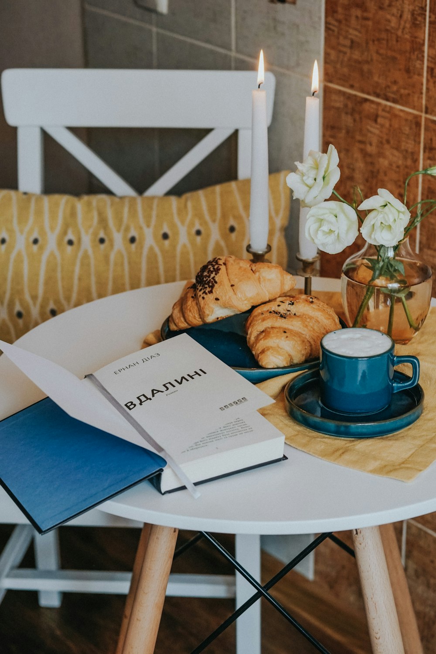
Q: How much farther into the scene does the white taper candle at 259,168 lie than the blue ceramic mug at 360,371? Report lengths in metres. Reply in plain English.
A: About 0.20 m.
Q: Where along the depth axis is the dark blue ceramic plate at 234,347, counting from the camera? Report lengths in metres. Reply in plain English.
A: Around 1.30 m.
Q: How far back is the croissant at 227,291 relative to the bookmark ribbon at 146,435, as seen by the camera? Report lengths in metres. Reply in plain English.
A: It's 0.20 m deeper.
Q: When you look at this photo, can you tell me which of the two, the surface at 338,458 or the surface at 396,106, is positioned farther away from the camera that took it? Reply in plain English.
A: Farther: the surface at 396,106
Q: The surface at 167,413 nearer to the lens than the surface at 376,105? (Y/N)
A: Y
